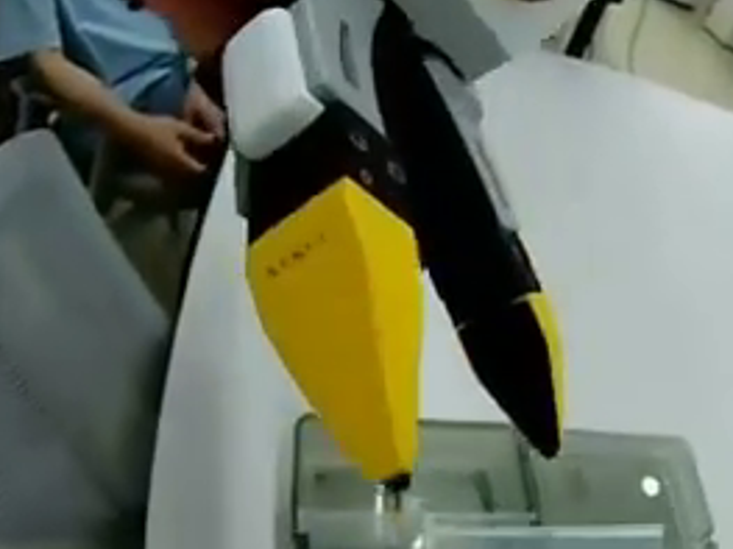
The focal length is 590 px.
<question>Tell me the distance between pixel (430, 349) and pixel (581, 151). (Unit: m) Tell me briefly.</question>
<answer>Just about 0.334 m.</answer>
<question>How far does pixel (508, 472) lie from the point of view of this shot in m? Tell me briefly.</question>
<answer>Approximately 0.288 m.</answer>
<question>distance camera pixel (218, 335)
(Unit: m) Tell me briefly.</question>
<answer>About 0.363 m.</answer>
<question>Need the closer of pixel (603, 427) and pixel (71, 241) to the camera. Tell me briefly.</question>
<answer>Pixel (71, 241) is in front.</answer>
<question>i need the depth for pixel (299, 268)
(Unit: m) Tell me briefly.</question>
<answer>Its depth is about 0.103 m.</answer>
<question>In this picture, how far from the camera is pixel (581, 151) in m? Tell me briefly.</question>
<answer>Estimated at 0.590 m.</answer>
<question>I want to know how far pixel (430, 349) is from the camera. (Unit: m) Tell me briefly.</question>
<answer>Roughly 0.375 m.</answer>
